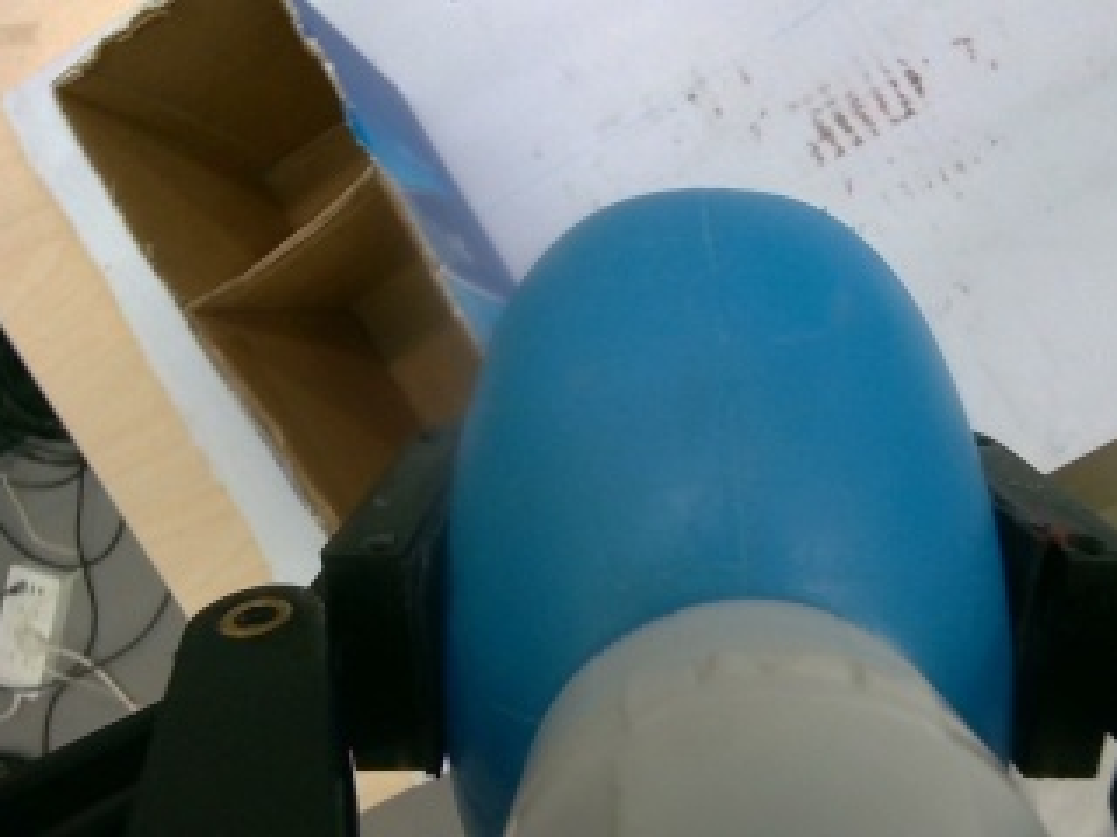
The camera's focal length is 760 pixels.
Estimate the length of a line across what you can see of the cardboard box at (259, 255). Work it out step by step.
Actual size ≈ 10.2 cm
Edges: (178, 306), (386, 178)
Size in the image = √((386 − 178)² + (306 − 178)²) = 244 px
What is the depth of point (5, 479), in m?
1.234
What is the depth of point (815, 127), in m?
0.437
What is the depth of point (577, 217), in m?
0.453
